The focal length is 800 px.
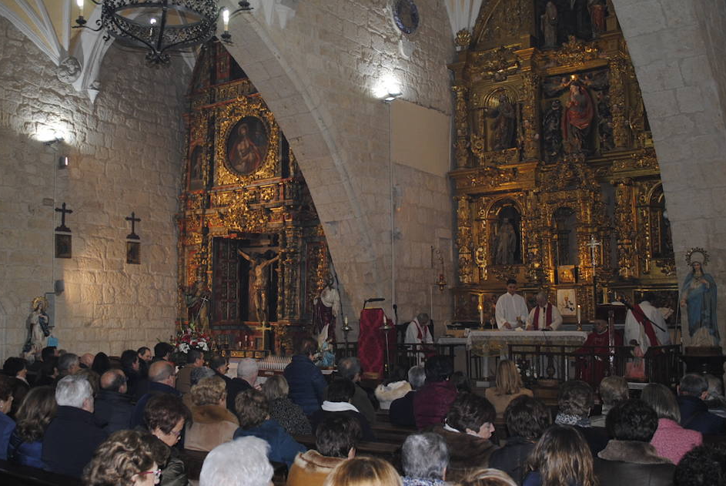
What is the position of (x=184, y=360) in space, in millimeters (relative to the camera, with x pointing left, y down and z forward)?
(2805, 1837, 12527)

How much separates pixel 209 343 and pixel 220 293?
1346 millimetres

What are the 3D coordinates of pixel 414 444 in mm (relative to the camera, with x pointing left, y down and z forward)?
(-208, 827, 3369)

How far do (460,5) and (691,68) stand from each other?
775cm

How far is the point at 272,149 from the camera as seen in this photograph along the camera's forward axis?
1744cm

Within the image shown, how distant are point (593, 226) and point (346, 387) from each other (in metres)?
10.7

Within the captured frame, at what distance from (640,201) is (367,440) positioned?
36.3 ft

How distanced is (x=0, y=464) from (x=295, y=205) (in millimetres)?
12995

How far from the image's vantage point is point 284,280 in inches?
673

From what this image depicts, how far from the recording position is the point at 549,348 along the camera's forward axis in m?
12.5

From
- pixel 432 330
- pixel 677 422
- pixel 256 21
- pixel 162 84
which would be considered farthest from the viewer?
pixel 162 84

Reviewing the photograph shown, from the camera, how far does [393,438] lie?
6083mm

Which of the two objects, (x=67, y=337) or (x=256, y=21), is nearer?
(x=256, y=21)

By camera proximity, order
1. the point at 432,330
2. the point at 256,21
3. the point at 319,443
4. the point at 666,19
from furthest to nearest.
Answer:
the point at 432,330
the point at 256,21
the point at 666,19
the point at 319,443

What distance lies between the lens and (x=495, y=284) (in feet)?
52.8

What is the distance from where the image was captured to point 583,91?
621 inches

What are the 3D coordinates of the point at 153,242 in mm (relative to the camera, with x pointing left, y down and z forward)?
(4736, -14, 17907)

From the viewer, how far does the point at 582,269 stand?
1521 centimetres

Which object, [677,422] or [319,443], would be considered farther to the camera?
[677,422]

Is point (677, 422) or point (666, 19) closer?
point (677, 422)

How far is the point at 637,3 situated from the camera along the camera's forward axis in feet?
32.1

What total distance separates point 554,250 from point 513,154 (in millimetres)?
2084

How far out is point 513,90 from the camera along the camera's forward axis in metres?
16.6
